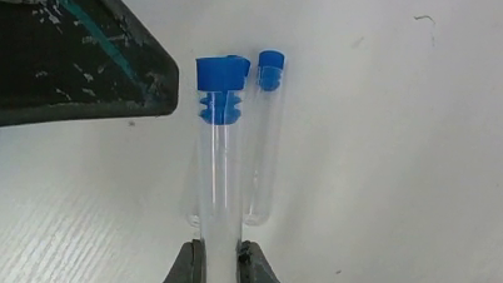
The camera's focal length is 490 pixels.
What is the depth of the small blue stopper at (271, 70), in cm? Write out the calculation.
True span ≈ 1.9 cm
Opposite edges: (271, 50), (271, 90)
Apparent span = 90 - 50 = 40 px
Distance from the camera = focal length · true span / apparent span = 490 · 1.9 / 40 = 23.3 cm
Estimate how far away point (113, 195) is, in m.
0.236
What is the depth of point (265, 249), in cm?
23.5
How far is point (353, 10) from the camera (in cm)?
24.8
